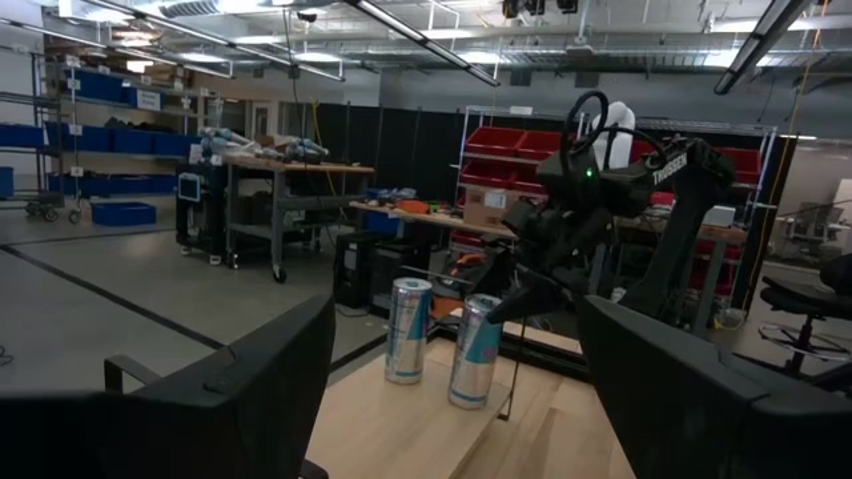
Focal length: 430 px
Tell me if the silver can near <413, 290> would slide into a 11 centimeters opening without touching the sides.
[A] No [B] Yes
=> [B]
Let me know the depth of the silver can near <413, 290>.
[A] 34 centimeters [B] 56 centimeters [C] 21 centimeters [D] 13 centimeters
=> [B]
Next: overall length of the silver can near <413, 290>.
[A] 30 centimeters [B] 14 centimeters
=> [B]
